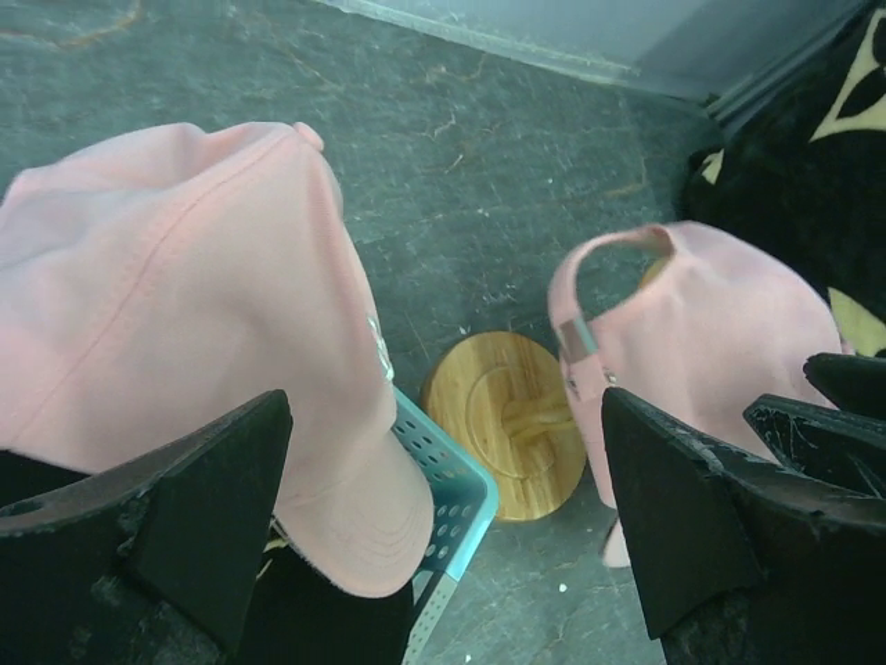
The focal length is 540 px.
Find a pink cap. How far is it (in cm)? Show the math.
Pixel: (721, 331)
Edges: (566, 383), (825, 306)
Apparent size = sqrt((825 - 566)**2 + (383 - 306)**2) = 270 px
Real size ~ 13.0 cm
Distance = focal length * real size / apparent size = 540 * 13.0 / 270 = 26.0 cm
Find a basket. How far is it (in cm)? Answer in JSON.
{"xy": [463, 485], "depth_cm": 35.3}
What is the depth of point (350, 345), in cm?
19.9
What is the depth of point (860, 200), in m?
0.49
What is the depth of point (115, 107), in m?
0.39
